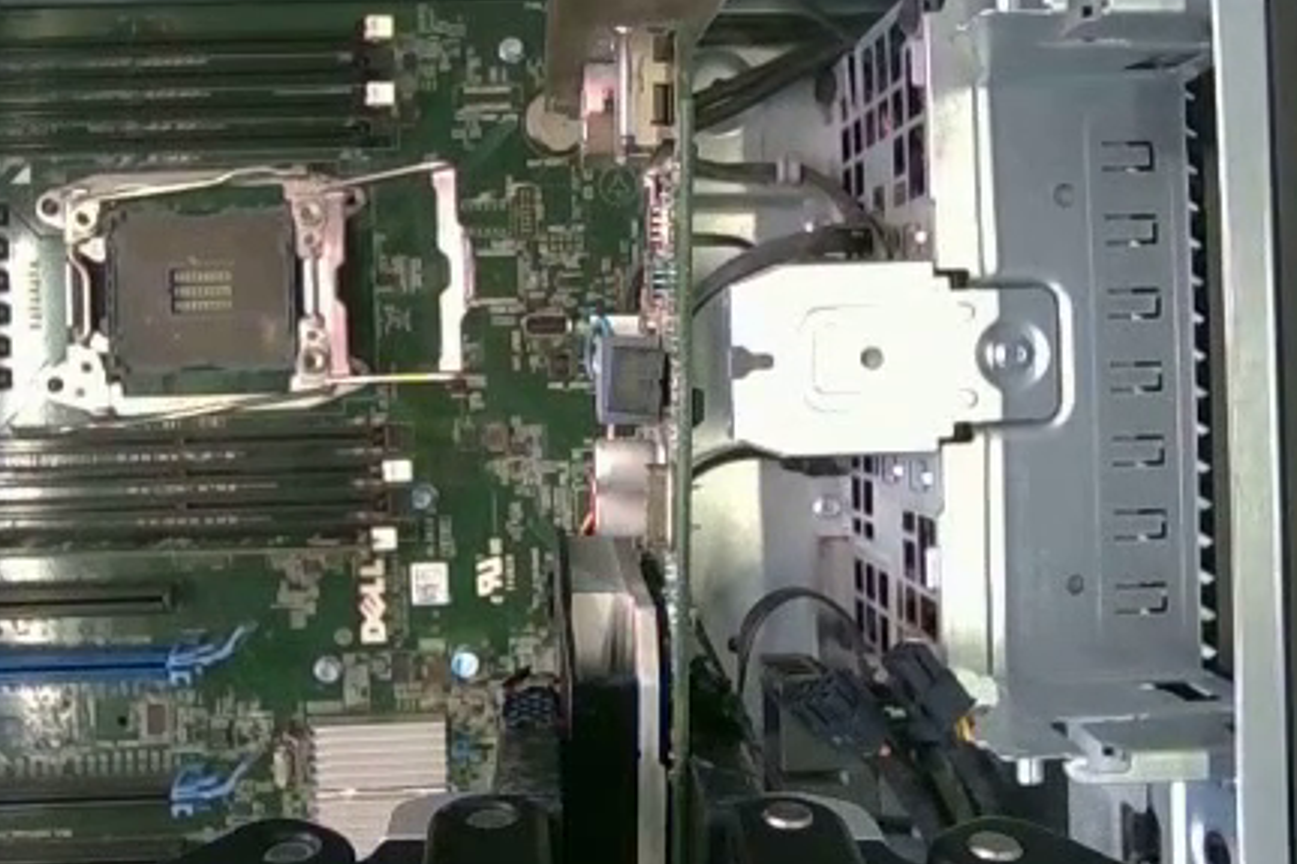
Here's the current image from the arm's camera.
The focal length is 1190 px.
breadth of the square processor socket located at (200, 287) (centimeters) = 6
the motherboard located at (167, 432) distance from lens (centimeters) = 37
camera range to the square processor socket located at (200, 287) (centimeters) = 37
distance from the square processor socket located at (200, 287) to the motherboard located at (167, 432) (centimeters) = 5
